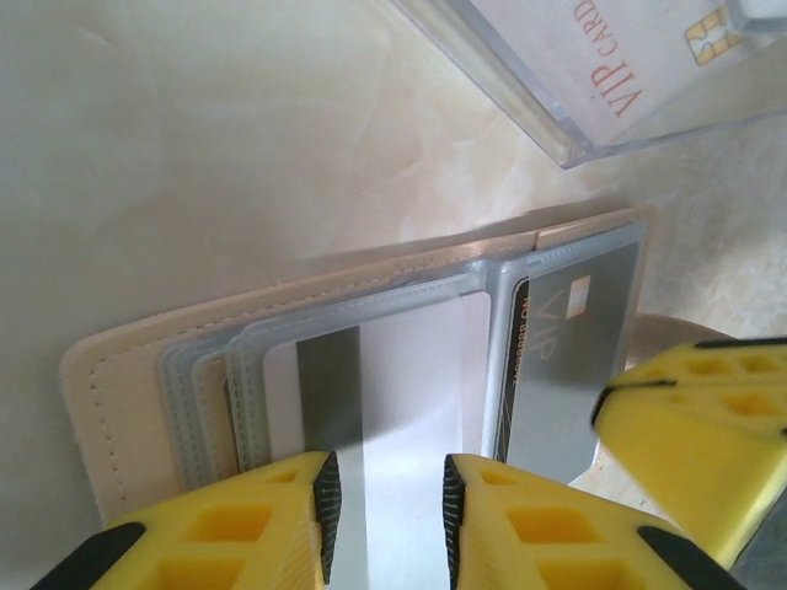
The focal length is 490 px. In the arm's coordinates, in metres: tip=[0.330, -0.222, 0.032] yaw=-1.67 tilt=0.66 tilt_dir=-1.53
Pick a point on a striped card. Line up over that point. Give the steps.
Striped card: at (394, 369)
Spot straight below the gripper: (358, 448)
Gap right in the picture ≈ 0.010 m
Gap up in the picture ≈ 0.015 m
Picture right, in the arm's axes = (cos(yaw), sin(yaw)) = (cos(-1.67), sin(-1.67)) = (-0.099, -0.995)
Picture up, in the arm's axes = (-sin(yaw), cos(yaw)) = (0.995, -0.099)
Move = gap right × picture right + gap up × picture up = 0.010 × (-0.099, -0.995) + 0.015 × (0.995, -0.099) = (0.014, -0.011) m
Target = tip + move = (0.330, -0.222) + (0.014, -0.011) = (0.344, -0.233) m
Length of the move = √(0.014² + (-0.011)²) = 0.018 m
Lined up before the move (within 0.02 m)? 0.018 < 0.02, so yes
